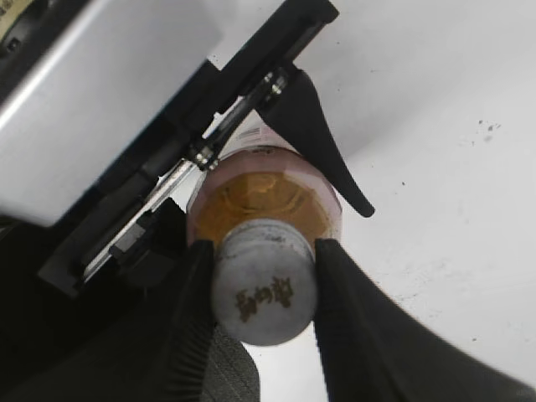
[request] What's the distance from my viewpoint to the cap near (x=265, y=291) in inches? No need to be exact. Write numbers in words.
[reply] four inches
